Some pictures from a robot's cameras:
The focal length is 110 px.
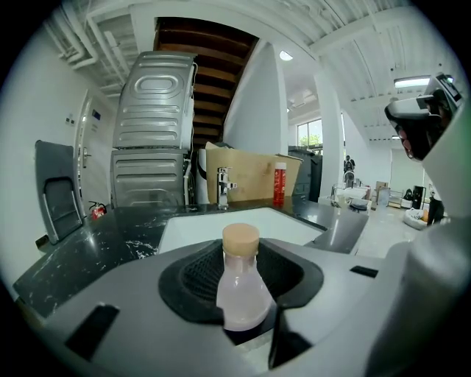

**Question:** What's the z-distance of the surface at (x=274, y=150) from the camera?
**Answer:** 98.9 centimeters

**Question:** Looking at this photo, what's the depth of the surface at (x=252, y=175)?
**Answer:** 59.4 centimeters

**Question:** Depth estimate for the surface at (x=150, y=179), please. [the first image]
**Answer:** 60.9 centimeters

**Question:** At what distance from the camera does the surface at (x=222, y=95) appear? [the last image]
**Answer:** 144.3 centimeters

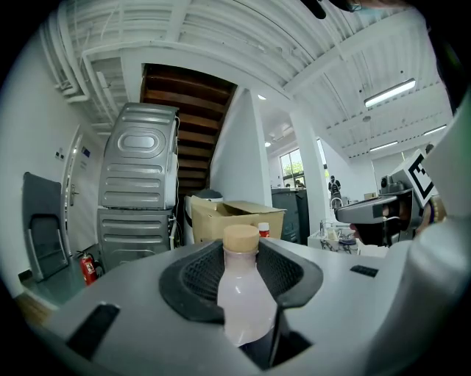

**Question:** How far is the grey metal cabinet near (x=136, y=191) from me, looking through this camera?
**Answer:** 56.7 centimeters

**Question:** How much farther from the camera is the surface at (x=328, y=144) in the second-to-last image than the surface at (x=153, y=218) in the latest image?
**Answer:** 56.5 centimeters

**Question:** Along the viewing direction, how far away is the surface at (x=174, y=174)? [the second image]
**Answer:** 84.3 centimeters

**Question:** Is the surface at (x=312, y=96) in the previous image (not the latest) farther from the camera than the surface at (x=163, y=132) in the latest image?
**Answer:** yes

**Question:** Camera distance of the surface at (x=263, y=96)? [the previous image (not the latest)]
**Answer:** 104.9 centimeters

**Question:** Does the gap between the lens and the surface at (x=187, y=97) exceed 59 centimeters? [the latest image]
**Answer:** yes

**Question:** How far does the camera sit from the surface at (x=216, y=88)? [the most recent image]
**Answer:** 121.7 centimeters

